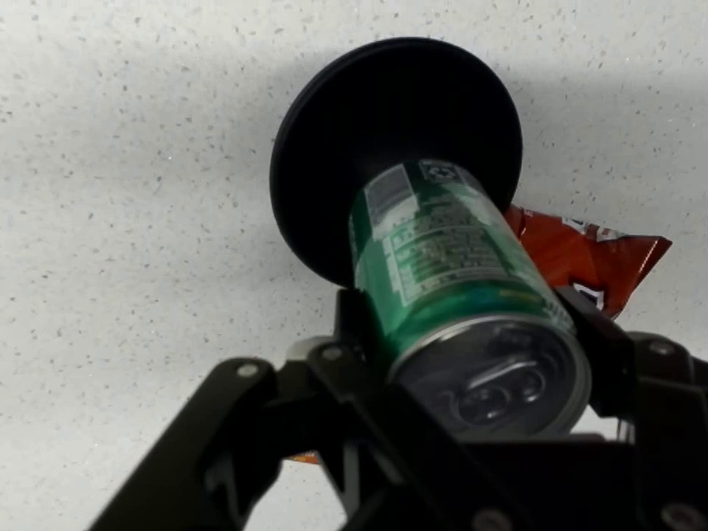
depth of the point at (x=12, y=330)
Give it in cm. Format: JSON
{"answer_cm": 30.7}

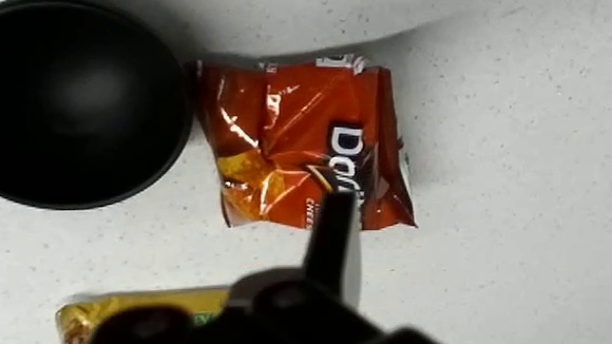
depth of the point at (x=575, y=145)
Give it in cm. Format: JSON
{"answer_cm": 56.2}

